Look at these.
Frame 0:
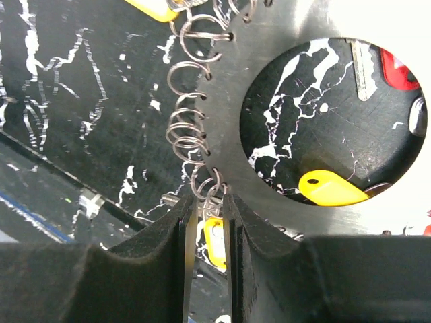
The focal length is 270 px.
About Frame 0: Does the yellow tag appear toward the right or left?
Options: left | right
right
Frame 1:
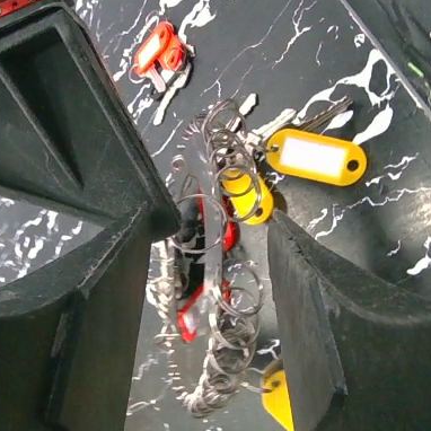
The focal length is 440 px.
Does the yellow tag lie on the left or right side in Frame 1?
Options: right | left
right
